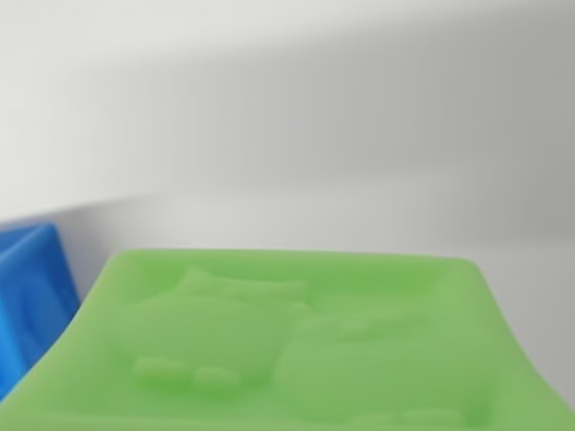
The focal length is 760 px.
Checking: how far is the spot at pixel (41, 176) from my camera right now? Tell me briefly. In camera coordinates, the spot at pixel (41, 176) has a depth of 0.238 m.
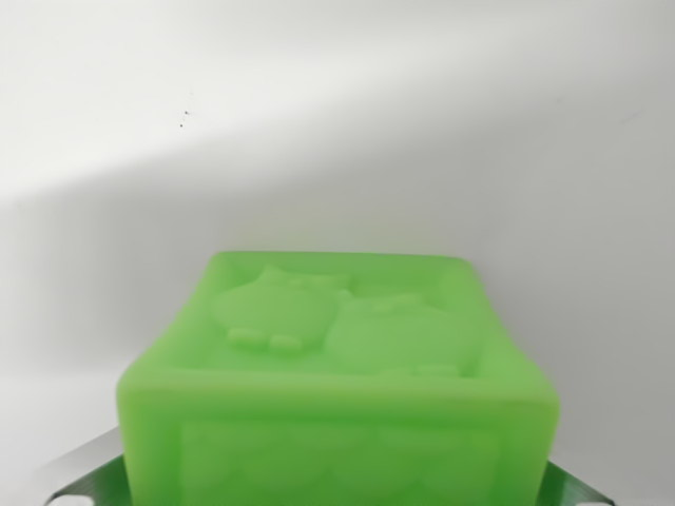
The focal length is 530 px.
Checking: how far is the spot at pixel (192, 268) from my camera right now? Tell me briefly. In camera coordinates, the spot at pixel (192, 268) has a depth of 0.114 m.
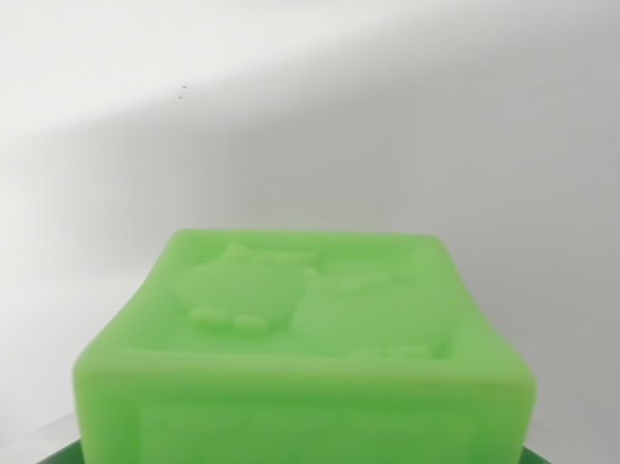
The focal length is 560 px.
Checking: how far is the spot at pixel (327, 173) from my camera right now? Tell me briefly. In camera coordinates, the spot at pixel (327, 173) has a depth of 0.143 m.
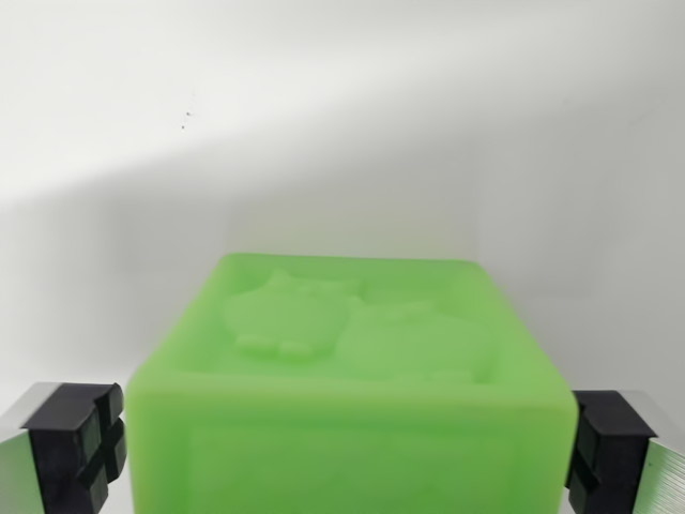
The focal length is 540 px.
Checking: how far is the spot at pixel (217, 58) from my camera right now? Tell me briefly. In camera coordinates, the spot at pixel (217, 58) has a depth of 0.101 m.
